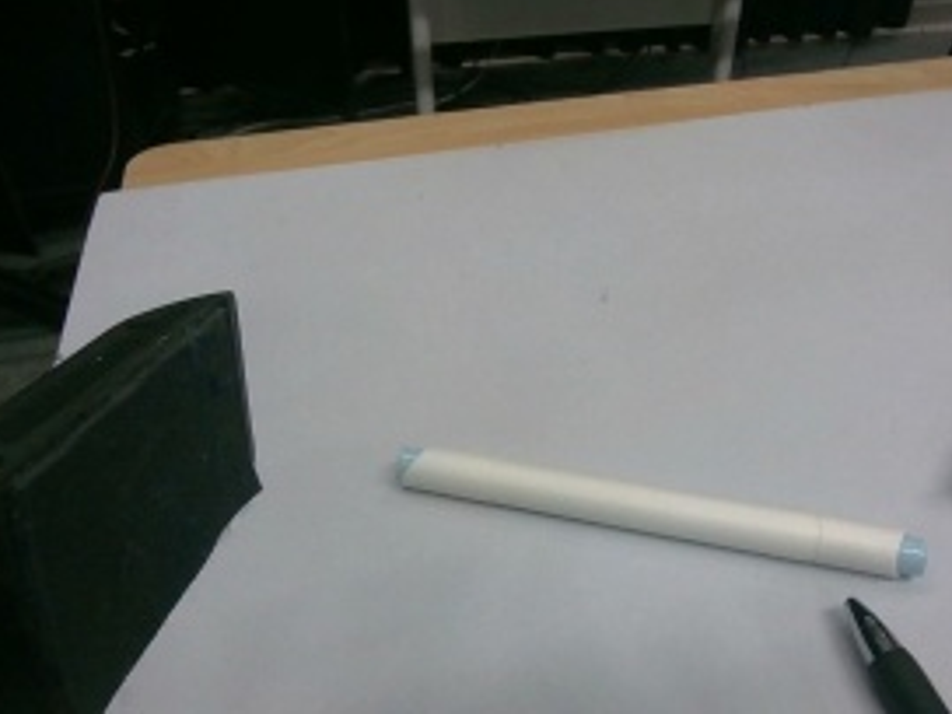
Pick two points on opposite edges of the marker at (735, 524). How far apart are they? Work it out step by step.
Physical size ≈ 14.8 cm
Opposite edges: (397, 462), (927, 560)
Size in pixels = √((927 − 397)² + (560 − 462)²) = 539 px
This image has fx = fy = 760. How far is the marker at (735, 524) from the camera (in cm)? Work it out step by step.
Depth = focal length × physical size ÷ size in pixels = 760 × 14.8 ÷ 539 = 20.9 cm
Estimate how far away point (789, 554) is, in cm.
20.6
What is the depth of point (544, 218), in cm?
35.7
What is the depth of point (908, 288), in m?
0.317
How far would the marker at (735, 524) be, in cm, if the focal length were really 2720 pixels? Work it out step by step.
Depth = focal length × physical size ÷ size in pixels = 2720 × 14.8 ÷ 539 = 74.7 cm
